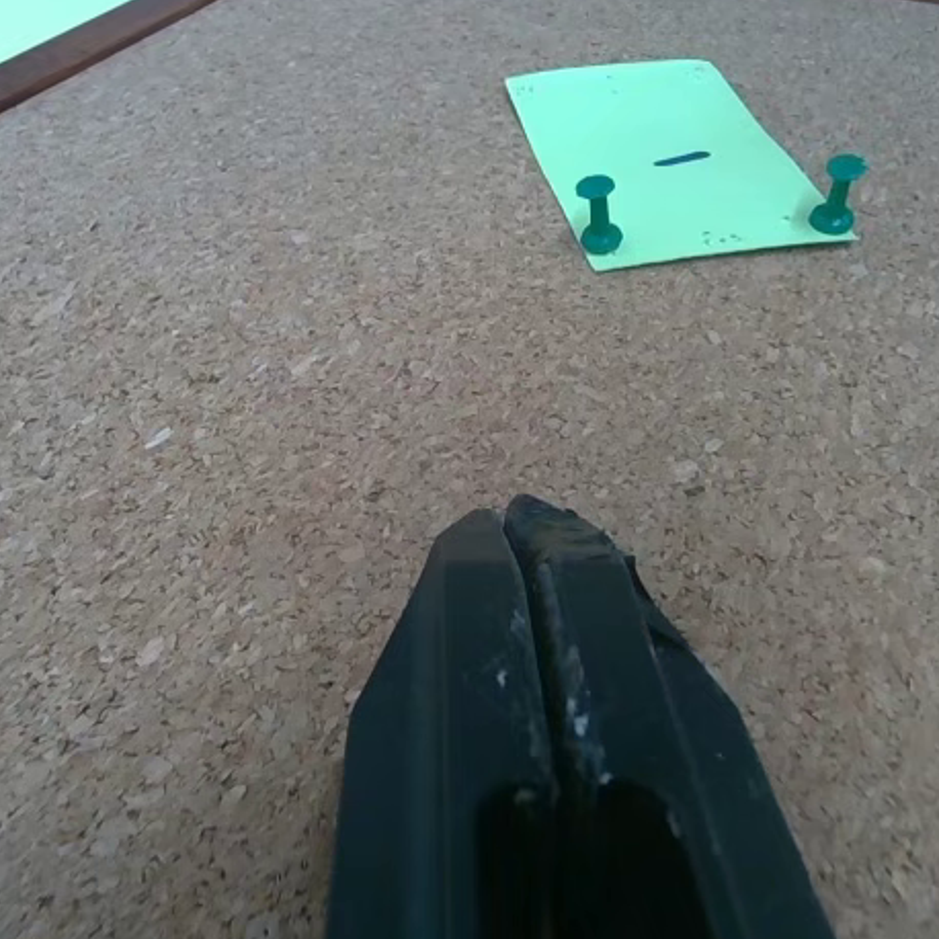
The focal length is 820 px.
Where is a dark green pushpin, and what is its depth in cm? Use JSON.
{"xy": [833, 216], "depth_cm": 15.0}
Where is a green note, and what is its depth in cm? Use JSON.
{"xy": [710, 185], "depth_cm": 16.4}
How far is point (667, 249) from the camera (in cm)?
15.0
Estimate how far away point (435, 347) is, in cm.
13.4
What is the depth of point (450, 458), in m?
0.119
